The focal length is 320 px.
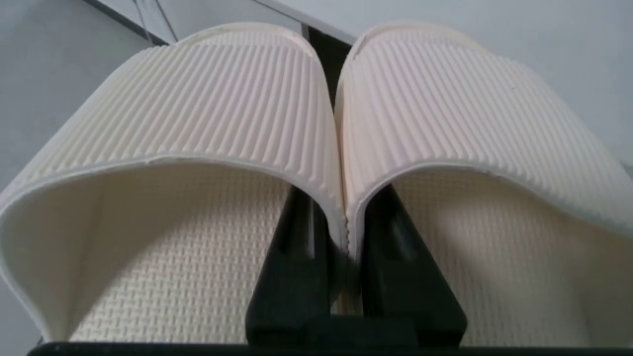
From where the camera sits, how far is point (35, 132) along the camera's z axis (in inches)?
51.08
